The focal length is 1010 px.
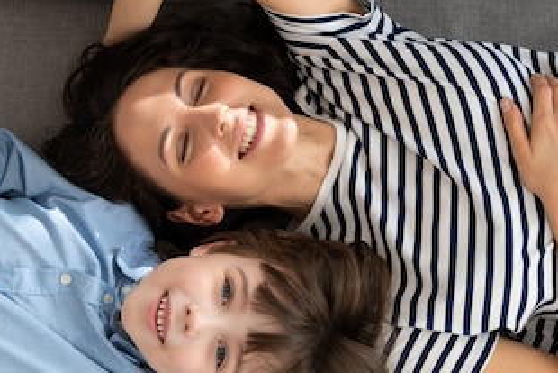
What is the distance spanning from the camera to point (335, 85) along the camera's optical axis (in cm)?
164

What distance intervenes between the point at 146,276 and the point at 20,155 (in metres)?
0.30

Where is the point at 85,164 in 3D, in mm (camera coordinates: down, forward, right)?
(-34, 1608, -306)

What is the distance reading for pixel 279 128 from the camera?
1.49 metres

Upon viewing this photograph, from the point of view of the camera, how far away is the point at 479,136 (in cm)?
156

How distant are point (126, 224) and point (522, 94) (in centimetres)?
66

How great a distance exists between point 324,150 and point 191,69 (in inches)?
9.6

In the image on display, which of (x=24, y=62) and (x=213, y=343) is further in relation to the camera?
(x=24, y=62)

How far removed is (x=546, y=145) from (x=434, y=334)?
34 centimetres

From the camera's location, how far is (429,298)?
1.55 metres

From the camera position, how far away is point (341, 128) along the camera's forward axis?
161cm

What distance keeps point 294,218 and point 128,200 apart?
273 millimetres

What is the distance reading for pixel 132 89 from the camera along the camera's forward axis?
154cm

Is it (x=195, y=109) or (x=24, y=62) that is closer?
(x=195, y=109)

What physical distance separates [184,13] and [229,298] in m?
0.56

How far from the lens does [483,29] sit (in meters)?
1.78

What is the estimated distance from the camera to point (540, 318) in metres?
1.65

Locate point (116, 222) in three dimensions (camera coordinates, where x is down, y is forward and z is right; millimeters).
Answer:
(57, 1613, -258)

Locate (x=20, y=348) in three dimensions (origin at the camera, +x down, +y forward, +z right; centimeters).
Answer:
(23, 148, -37)

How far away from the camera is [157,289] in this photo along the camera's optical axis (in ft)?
4.78
